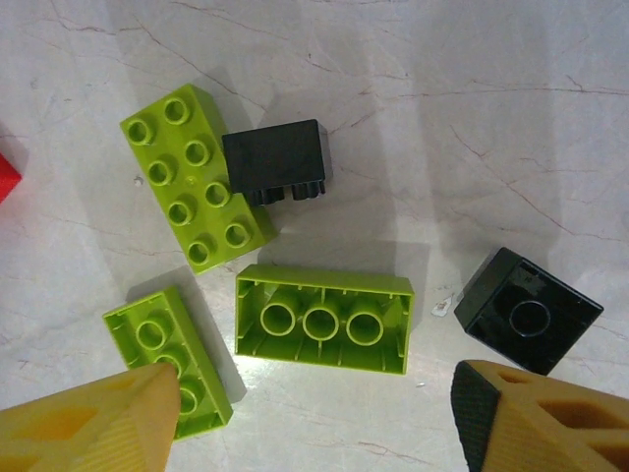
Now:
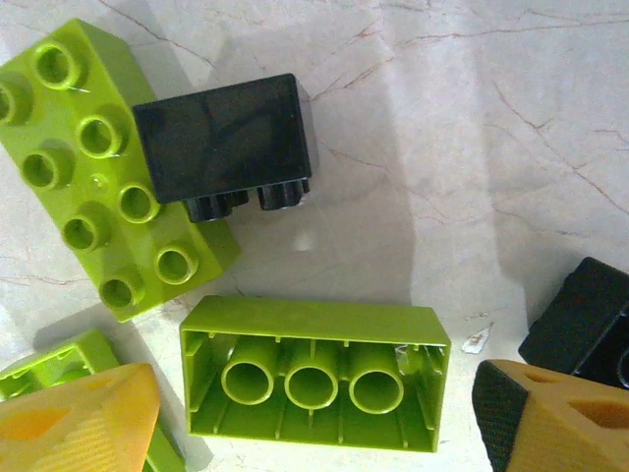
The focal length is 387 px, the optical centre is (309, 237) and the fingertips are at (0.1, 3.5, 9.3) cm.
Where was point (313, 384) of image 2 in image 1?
[322, 323]
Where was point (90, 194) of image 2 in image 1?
[185, 188]
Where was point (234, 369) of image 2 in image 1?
[269, 309]
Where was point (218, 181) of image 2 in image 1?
[269, 180]
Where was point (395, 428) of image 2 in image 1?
[378, 356]
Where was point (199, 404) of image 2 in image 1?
[244, 333]
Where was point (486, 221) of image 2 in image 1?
[447, 219]
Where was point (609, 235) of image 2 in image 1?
[534, 231]
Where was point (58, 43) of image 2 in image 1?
[178, 98]
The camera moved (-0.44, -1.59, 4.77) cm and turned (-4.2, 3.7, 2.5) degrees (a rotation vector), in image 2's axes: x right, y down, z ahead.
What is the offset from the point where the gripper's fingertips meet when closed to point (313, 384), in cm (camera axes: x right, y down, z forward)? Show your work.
Same point in image 1: (322, 323)
Lens distortion: small
Without the rotation = (322, 323) rotated by (4.2, -3.7, -2.5) degrees = (300, 294)
Parallax in y = 294 - 384 = -90 px
Pixels from centre = 294 - 237 = 57 px
Depth = (focal length * move down - pixels from centre * move ahead) / parallax = (387 * (-1.59) - 57 * 4.77) / (-90) = (-615.33 - 271.89) / (-90) = -887.22 / (-90) = 9.9 cm
Right of the camera = (x - centre x) * depth / focal length = (313 - 309) * 9.9 / 387 = 0.1 cm
Down from the camera = (y - centre y) * depth / focal length = (384 - 237) * 9.9 / 387 = 3.8 cm
Offset = (right, down, depth) - fingertips = (0.1, 3.8, 9.9) - (0.1, 3.5, 9.3) = (0.0, 0.3, 0.6) cm
Between the fingers? yes
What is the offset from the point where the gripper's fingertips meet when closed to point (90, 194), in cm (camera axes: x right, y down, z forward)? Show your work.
Same point in image 1: (185, 188)
Lens distortion: small
Without the rotation = (185, 188) rotated by (4.2, -3.7, -2.5) degrees = (152, 164)
Parallax in x = 152 - 90 = 62 px
Pixels from centre = 152 - 309 = -157 px
Depth = (focal length * move right - pixels from centre * move ahead) / parallax = (387 * (-0.44) - (-157) * 4.77) / 62 = (-170.28 - (-748.89)) / 62 = 578.61 / 62 = 9.3 cm
Right of the camera = (x - centre x) * depth / focal length = (90 - 309) * 9.3 / 387 = -5.3 cm
Down from the camera = (y - centre y) * depth / focal length = (194 - 237) * 9.3 / 387 = -1.0 cm
Offset = (right, down, depth) - fingertips = (-5.3, -1.0, 9.3) - (0.1, 3.5, 9.3) = (-5.4, -4.5, 0.0) cm
Between the fingers? no
